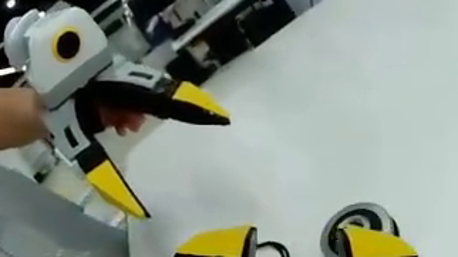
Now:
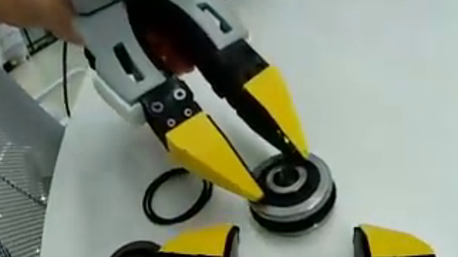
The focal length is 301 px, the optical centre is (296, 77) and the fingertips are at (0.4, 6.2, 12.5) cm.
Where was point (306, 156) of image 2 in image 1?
[364, 207]
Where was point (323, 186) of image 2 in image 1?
[386, 226]
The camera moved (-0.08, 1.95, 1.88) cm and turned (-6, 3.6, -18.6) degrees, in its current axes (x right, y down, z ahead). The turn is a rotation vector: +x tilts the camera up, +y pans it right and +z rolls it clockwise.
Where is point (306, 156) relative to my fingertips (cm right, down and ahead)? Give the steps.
Same point in image 1: (364, 207)
Lens distortion: too large to triangulate
Depth by eye ≈ 14.3 cm
Right of the camera = (x - centre x) × depth / focal length = (306 - 296) × 14.3 / 301 = 0.5 cm
Down from the camera = (y - centre y) × depth / focal length = (156 - 77) × 14.3 / 301 = 3.8 cm
From the fingertips = (right, down, depth) - fingertips = (0.5, 3.8, 14.3) - (0.4, 6.2, 12.5) = (0.1, -2.4, 1.8) cm
Is that point where the fingertips would close? no
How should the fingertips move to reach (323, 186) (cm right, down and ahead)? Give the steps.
Same point in image 1: (386, 226)
Lens distortion: too large to triangulate
Depth by eye ≈ 13.1 cm
Right of the camera ≈ 1.2 cm
Down from the camera ≈ 5.0 cm
From the fingertips = (right, down, depth) - fingertips = (1.2, 5.0, 13.1) - (0.4, 6.2, 12.5) = (0.8, -1.2, 0.6) cm
Is that point where the fingertips would close? maybe
